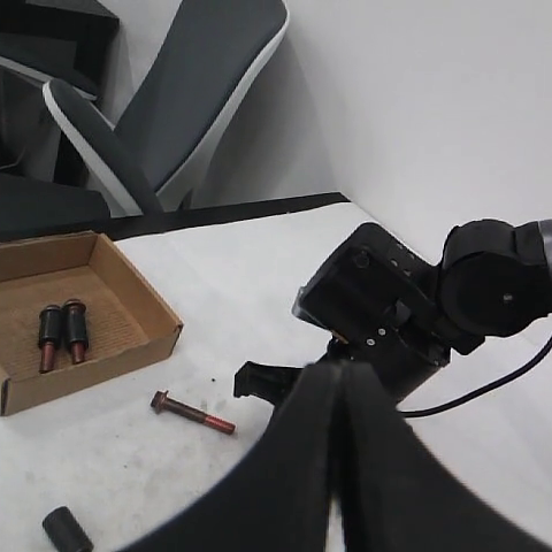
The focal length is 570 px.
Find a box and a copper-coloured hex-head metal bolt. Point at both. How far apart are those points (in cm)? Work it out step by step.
Box: at (14, 278), depth ≈ 54.7 cm
Copper-coloured hex-head metal bolt: at (162, 403), depth ≈ 48.2 cm
Gap in the image plane ≈ 19.0 cm
Depth gap = 54.7 - 48.2 = 6.5 cm
Distance = sqrt(gap in the image plane^2 + depth gap^2) = sqrt(19.0^2 + 6.5^2) = 20.1 cm
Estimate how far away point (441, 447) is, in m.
0.57
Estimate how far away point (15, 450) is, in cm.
41.5
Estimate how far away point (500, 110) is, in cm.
76.7
